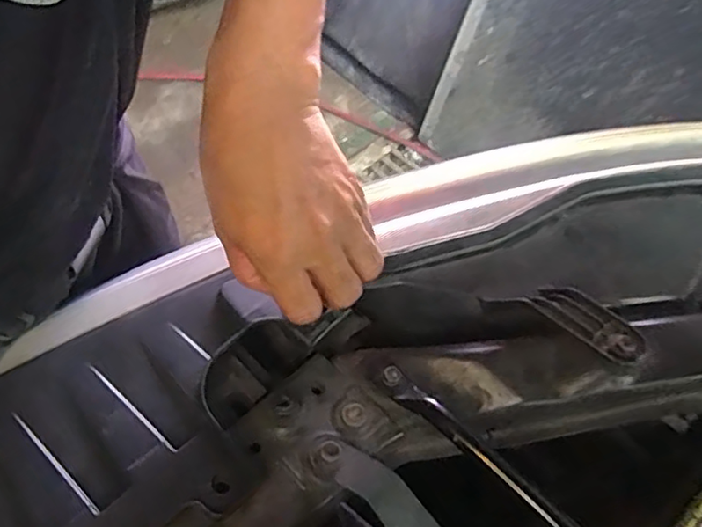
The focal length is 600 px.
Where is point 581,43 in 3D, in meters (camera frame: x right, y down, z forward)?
(0.448, -0.441, 1.403)

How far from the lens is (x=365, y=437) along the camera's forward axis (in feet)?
1.219

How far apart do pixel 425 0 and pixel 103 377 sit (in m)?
1.553

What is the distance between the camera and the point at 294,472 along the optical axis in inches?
13.78

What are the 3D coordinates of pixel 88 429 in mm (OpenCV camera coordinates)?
(-164, 104, 342)

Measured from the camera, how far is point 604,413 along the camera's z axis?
393mm

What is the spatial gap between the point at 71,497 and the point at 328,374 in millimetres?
177

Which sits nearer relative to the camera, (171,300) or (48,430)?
(48,430)

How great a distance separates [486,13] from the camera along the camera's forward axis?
1536 millimetres

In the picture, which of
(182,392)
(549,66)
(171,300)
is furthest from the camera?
(549,66)

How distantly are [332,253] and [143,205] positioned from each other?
0.195 meters

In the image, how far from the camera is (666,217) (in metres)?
0.458

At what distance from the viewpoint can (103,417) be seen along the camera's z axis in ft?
1.139

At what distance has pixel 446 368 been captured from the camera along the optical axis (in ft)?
1.307

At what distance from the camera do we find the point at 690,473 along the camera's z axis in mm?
509

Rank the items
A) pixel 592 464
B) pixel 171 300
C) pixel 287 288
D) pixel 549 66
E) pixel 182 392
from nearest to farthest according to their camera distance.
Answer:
pixel 287 288
pixel 182 392
pixel 171 300
pixel 592 464
pixel 549 66

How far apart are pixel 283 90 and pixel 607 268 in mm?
252

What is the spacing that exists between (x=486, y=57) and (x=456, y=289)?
4.250 feet

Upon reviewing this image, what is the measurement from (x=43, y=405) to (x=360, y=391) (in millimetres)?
205

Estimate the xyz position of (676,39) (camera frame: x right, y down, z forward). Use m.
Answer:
(0.569, -0.398, 1.284)

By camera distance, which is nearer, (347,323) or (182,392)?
(182,392)

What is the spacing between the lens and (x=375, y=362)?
1.319 feet

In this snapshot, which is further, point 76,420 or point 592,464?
point 592,464
